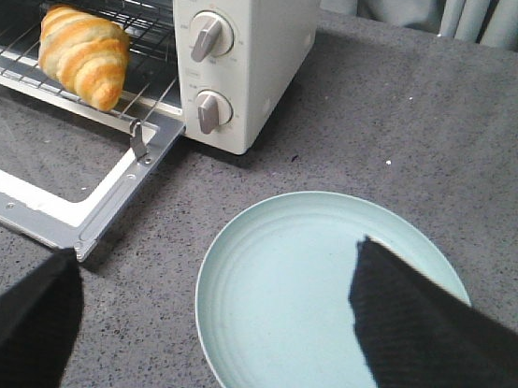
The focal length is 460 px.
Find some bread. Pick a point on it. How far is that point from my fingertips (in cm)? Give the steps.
Where the fingertips would meet: at (225, 278), depth ≈ 11.7 cm
Bread: at (85, 53), depth ≈ 39.6 cm
Forward = object depth - fingertip depth = 39.6 - 11.7 = 27.9 cm
Right of the fingertips ≈ -11.9 cm
Down from the fingertips ≈ -11.8 cm
Distance = √(forward² + right² + down²) = √(27.9² + (-11.9)² + (-11.8)²) = 32.5 cm
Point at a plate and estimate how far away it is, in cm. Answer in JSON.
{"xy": [293, 294], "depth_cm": 35.9}
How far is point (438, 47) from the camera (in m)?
0.595
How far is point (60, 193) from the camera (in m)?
0.435
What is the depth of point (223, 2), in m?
0.323
